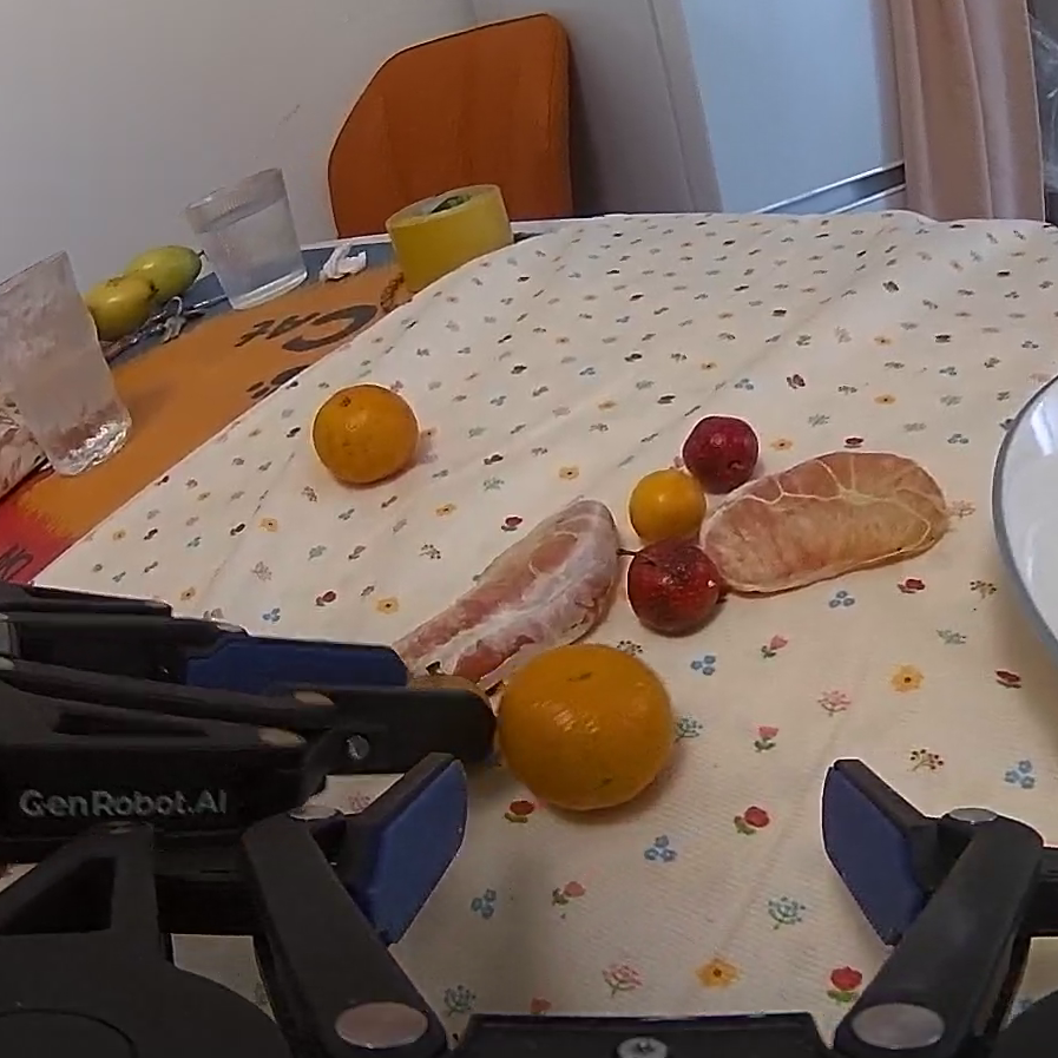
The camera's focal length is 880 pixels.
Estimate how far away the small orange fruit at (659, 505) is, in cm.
26.7
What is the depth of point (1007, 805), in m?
0.179
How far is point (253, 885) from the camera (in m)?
0.077
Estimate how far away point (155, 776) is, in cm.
11.5
